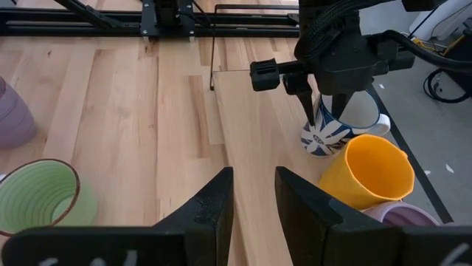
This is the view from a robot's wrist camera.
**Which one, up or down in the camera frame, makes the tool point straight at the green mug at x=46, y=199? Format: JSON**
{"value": "down"}

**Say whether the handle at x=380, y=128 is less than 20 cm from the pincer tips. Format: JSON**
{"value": false}

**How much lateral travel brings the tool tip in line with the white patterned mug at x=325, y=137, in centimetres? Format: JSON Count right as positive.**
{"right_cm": 12.1}

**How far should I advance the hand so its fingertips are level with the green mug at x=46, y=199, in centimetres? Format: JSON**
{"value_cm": 17.5}

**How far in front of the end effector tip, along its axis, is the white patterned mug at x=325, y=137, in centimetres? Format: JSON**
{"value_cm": 22.9}

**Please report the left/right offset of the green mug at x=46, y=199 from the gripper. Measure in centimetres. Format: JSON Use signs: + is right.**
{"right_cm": -26.5}

